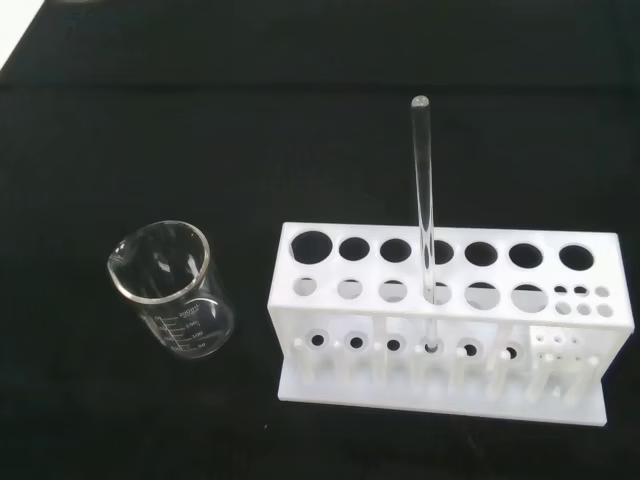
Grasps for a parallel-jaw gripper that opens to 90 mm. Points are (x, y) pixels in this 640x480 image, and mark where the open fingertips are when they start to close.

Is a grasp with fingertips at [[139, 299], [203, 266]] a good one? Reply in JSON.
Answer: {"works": false, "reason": "too_narrow"}

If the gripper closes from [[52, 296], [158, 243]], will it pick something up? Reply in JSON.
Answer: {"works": false, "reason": "finger_hits_object"}

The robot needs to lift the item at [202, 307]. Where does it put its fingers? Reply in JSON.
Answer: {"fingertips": [[112, 312], [226, 251]]}

